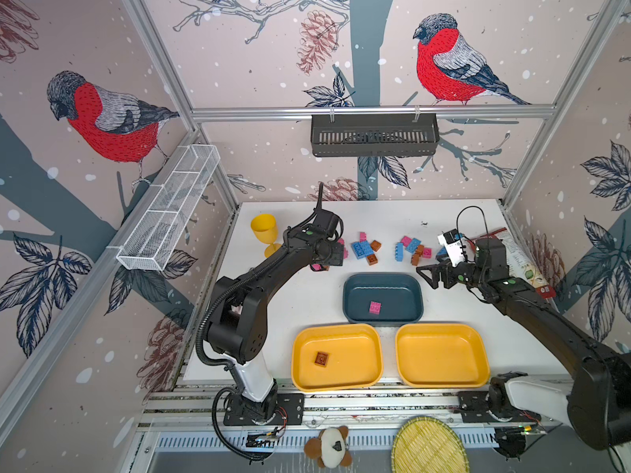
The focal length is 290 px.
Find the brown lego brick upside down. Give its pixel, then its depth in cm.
(321, 358), 81.2 cm
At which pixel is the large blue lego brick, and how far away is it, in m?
(362, 249), 1.072 m
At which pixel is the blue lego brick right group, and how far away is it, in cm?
(414, 243), 110.6 cm
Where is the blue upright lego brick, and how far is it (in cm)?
(399, 251), 106.2 cm
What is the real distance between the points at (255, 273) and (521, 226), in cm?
109.7
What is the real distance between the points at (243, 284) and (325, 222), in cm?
28.7
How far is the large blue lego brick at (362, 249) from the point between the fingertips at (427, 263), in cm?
29.6
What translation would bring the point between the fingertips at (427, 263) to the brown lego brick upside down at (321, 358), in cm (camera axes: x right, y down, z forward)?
-30.8, 26.5, -3.2
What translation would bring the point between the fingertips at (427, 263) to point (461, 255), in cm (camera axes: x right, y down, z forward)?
6.5, -3.4, -9.6
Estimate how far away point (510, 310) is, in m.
0.59
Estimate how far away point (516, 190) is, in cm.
122.4
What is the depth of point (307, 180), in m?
1.22
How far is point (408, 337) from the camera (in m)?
0.87
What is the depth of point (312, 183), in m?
1.23
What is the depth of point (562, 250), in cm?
94.9
